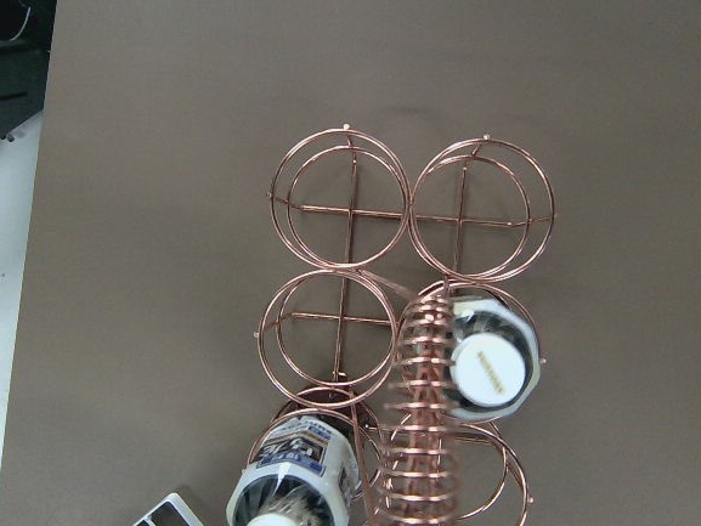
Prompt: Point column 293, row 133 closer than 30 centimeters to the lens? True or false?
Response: false

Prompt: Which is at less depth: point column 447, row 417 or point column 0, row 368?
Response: point column 447, row 417

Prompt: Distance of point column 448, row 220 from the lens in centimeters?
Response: 45.4

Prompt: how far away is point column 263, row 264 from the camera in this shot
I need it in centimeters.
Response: 46.4

